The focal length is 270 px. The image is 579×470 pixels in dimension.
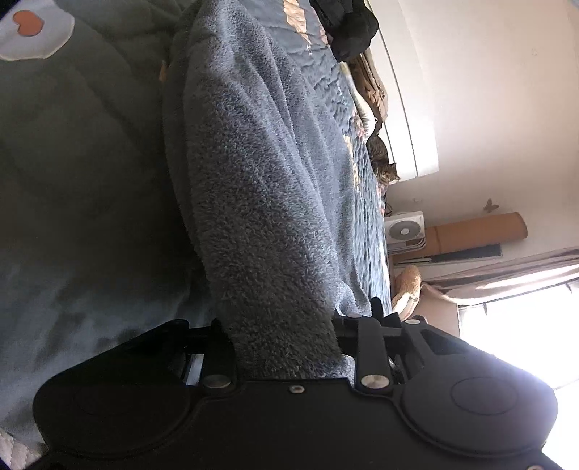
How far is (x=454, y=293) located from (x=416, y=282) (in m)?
0.36

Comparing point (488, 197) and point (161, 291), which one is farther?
point (488, 197)

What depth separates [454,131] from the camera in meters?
1.61

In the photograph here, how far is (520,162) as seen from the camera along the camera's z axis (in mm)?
1616

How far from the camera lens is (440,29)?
1.14 m

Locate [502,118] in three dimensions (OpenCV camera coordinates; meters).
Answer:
(1.551, -0.909, 1.443)

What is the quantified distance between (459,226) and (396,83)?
1.29 metres

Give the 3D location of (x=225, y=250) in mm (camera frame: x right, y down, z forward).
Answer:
(-26, 4, 96)

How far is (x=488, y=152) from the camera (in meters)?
1.66

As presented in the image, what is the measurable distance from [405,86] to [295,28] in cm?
124.9

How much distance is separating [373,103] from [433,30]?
0.73m

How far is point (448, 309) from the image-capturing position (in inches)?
64.82

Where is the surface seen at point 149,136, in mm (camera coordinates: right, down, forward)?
(-93, -64, 145)

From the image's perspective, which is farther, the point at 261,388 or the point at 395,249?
the point at 395,249

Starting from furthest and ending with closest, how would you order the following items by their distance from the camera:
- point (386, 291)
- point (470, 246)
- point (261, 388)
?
point (470, 246)
point (386, 291)
point (261, 388)

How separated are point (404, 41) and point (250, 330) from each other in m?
1.83

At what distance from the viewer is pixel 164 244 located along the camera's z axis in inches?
5.99

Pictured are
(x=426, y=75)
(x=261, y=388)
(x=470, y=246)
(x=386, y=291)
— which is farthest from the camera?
(x=470, y=246)

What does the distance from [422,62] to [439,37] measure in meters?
0.23

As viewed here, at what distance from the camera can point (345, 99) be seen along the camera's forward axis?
1019mm

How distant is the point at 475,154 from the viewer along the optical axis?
1.70 m

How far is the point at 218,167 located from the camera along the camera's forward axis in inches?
3.85

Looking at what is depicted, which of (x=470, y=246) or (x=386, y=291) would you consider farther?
(x=470, y=246)
